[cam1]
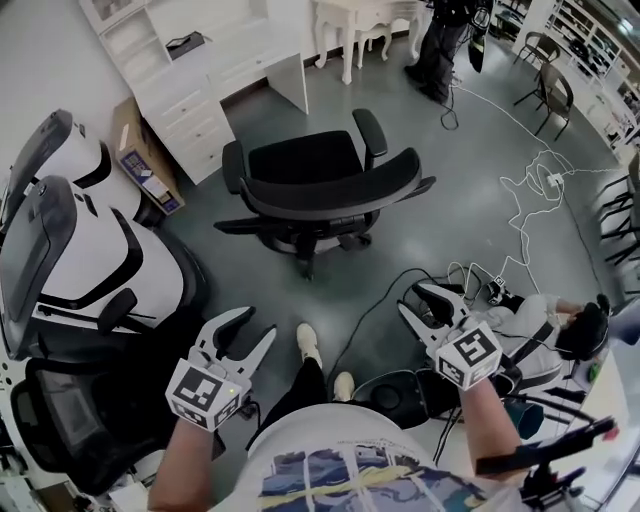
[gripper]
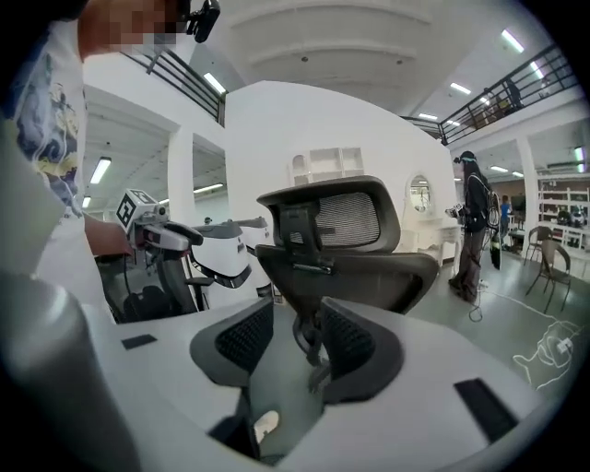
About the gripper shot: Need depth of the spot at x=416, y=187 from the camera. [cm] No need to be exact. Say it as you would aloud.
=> One hundred sixty-seven centimetres.
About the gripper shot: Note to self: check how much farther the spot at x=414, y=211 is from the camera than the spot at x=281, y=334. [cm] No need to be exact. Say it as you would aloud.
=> Sixty-four centimetres.
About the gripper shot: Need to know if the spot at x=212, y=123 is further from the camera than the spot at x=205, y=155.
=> No.
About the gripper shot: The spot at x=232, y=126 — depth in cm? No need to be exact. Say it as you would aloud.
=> One hundred ninety-four centimetres.
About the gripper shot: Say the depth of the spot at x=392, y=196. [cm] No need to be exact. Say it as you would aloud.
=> One hundred seventy-four centimetres.
